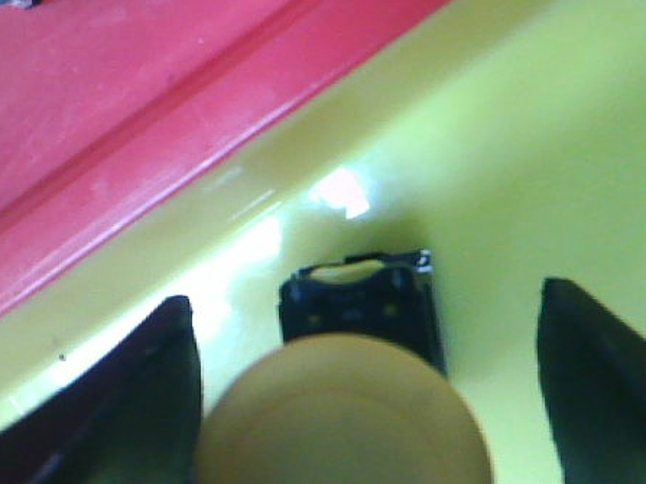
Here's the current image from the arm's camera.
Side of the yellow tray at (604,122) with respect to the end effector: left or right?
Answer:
Right
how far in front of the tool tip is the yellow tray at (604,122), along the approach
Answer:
2.0 in
